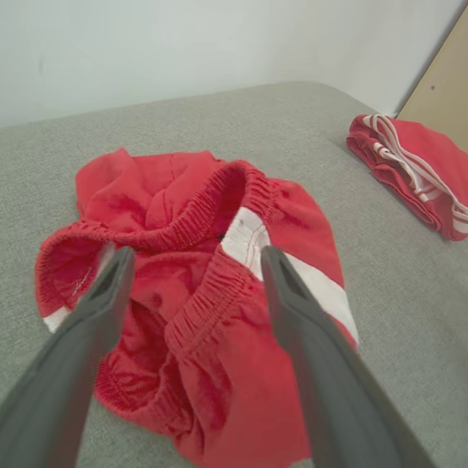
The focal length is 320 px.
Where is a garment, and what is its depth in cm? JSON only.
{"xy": [195, 379], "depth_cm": 13.6}
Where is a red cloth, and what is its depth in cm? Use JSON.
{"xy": [449, 190], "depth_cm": 31.6}
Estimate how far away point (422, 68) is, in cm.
106.5
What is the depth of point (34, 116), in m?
0.483
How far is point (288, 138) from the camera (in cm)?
38.3
